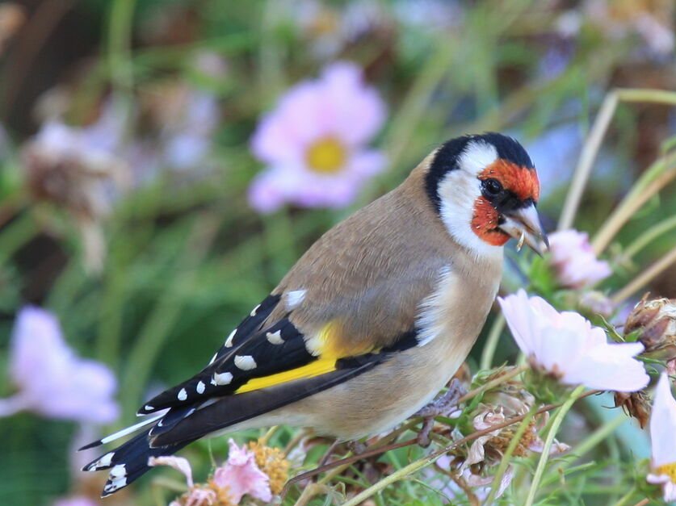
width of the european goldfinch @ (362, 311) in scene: 48 millimeters
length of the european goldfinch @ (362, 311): 131 millimeters
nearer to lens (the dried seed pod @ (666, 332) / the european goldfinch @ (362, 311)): the dried seed pod
